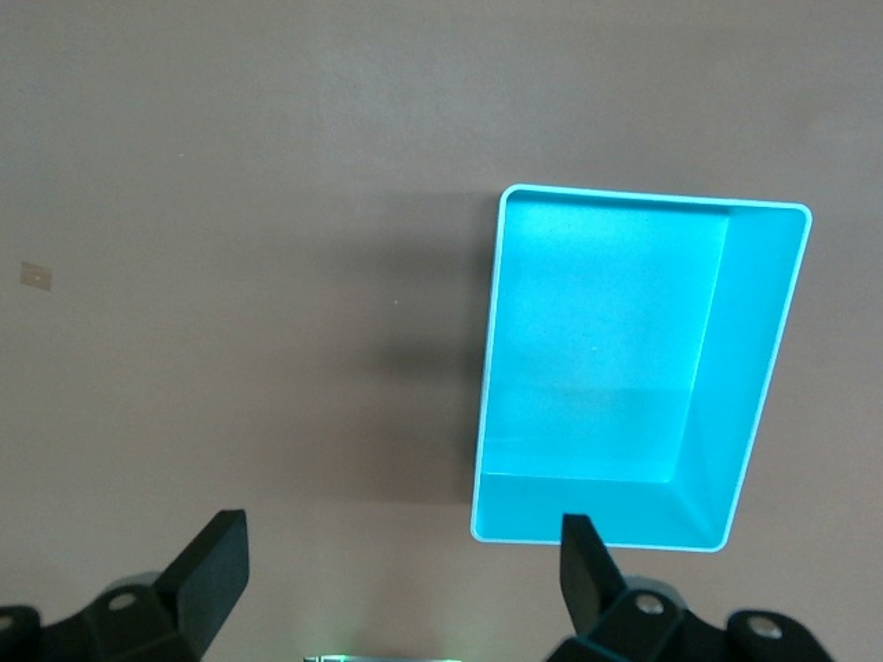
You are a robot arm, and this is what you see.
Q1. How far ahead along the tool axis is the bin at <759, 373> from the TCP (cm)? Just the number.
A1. 28.8

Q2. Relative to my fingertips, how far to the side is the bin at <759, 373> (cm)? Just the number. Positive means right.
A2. +28.3

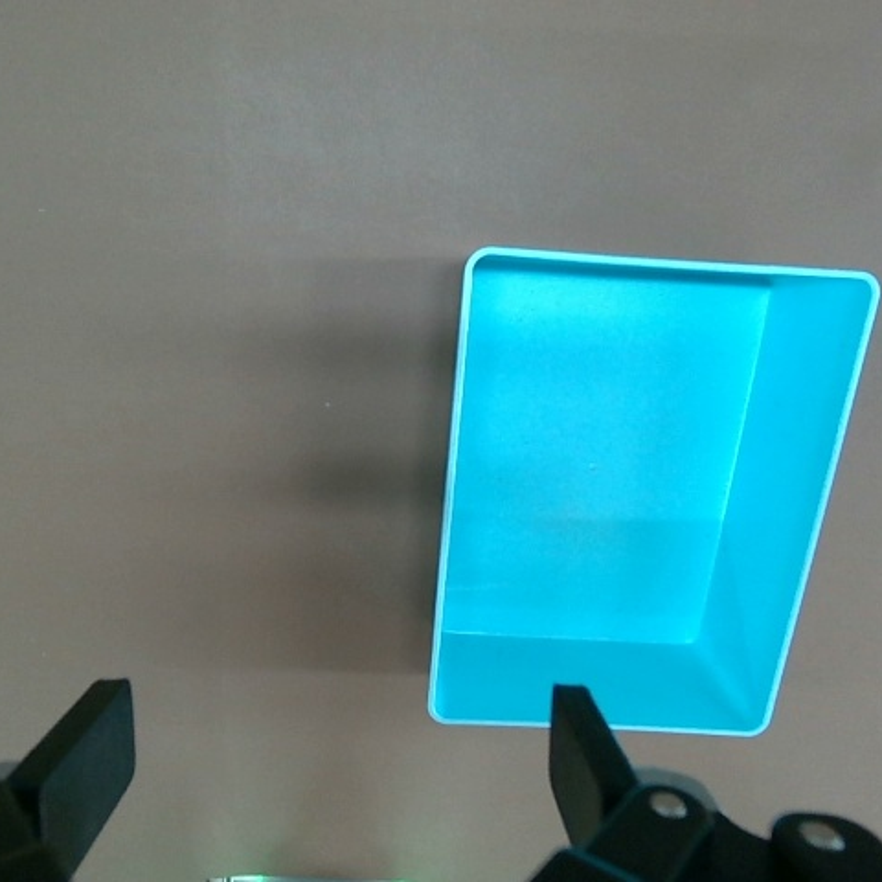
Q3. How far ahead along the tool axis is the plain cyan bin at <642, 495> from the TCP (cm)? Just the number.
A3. 38.4

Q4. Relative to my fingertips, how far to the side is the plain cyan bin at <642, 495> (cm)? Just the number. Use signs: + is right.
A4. +20.5

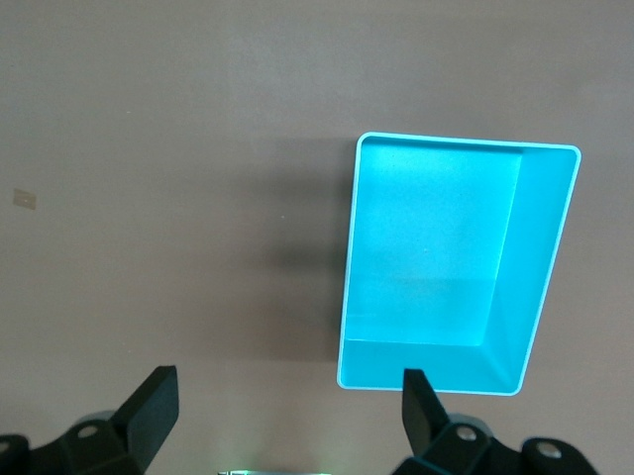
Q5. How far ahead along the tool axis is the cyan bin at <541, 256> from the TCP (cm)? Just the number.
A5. 29.3

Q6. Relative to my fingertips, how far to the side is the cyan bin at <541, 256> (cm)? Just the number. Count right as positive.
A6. +28.0

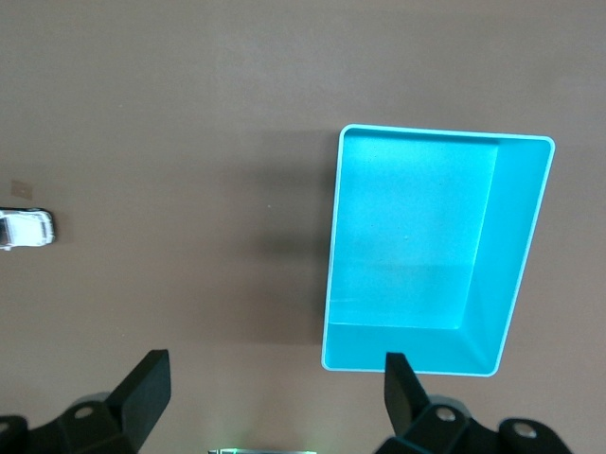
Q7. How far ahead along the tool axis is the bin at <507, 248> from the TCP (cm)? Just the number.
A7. 30.9

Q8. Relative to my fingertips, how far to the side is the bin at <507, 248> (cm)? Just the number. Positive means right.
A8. +27.7

